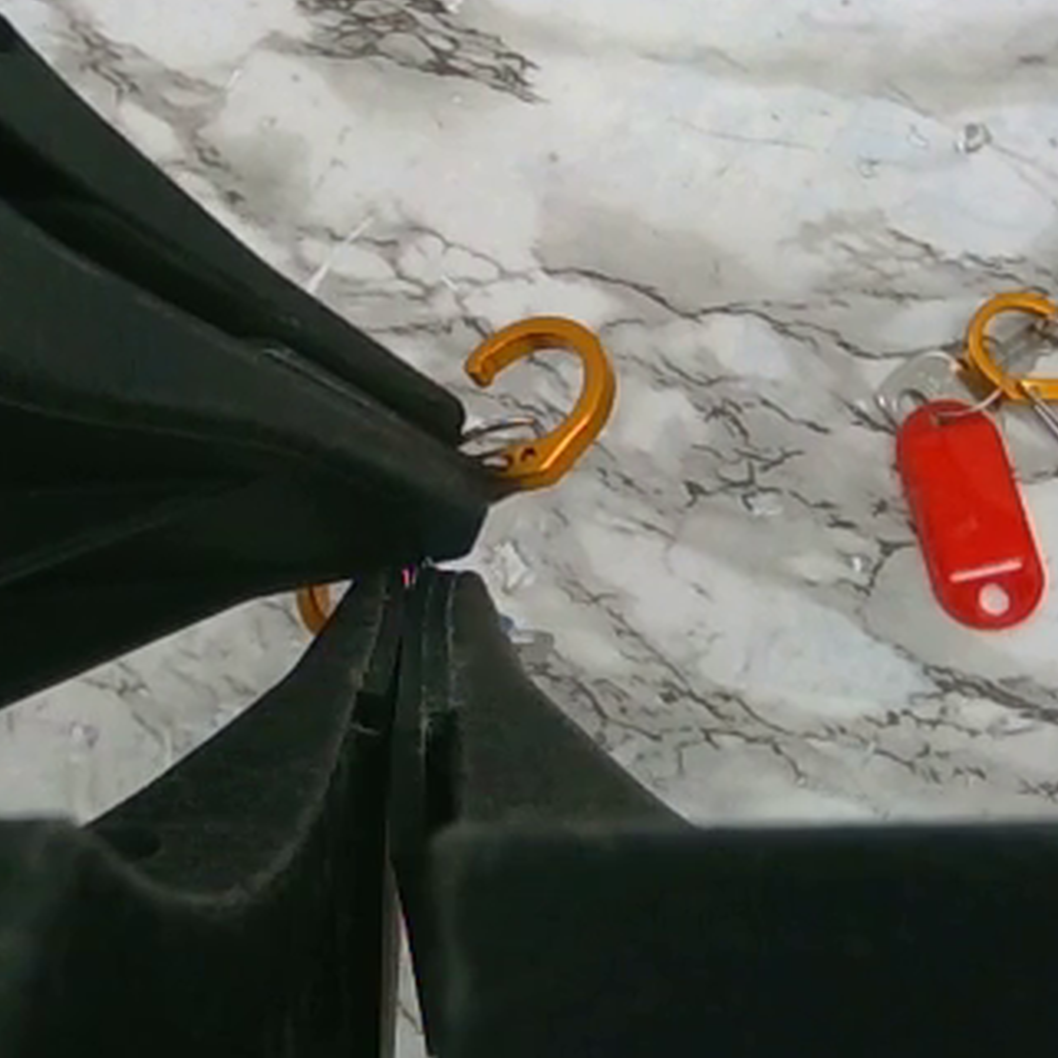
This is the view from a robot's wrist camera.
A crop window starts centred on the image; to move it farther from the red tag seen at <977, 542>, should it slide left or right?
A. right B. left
B.
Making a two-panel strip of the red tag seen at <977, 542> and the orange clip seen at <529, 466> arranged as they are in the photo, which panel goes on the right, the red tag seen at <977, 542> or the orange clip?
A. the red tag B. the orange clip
A.
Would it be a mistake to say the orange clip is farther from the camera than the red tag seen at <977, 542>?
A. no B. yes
B.
